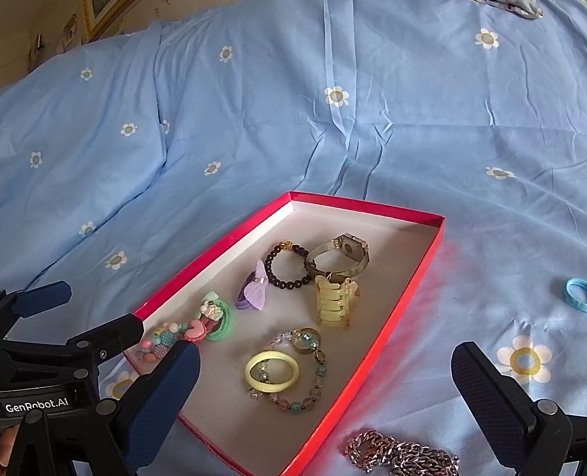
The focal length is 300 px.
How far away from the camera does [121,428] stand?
56 millimetres

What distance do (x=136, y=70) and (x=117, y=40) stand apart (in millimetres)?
225

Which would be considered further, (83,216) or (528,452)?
(83,216)

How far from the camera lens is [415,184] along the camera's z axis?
374 mm

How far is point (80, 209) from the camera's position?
60.8 cm

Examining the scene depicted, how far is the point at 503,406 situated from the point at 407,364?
0.133 m

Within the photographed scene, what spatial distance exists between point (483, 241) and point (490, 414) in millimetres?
246

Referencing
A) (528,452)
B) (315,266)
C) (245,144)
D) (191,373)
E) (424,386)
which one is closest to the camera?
(528,452)

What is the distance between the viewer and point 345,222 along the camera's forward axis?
1.178 ft

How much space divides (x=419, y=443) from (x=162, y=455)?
17.2 centimetres

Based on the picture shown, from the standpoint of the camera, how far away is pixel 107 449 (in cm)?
4.7

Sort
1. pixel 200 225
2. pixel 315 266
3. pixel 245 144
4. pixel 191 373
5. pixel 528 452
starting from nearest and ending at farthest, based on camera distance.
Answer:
pixel 528 452 < pixel 191 373 < pixel 315 266 < pixel 200 225 < pixel 245 144

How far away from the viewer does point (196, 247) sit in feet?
1.243

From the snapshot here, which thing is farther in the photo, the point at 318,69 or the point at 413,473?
the point at 318,69

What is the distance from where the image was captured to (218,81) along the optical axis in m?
0.669

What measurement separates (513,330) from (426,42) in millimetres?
526

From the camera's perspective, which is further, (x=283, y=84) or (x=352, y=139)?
(x=283, y=84)

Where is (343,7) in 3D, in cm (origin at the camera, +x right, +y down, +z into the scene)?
(8.8, -48.6, 49.3)

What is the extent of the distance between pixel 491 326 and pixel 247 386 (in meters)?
0.190

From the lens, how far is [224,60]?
640mm

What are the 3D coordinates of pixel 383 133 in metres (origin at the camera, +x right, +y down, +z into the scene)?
(0.156, -0.188, 0.501)

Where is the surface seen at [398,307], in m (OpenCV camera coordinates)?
(0.076, 0.051, 0.207)

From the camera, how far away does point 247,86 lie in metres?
0.625
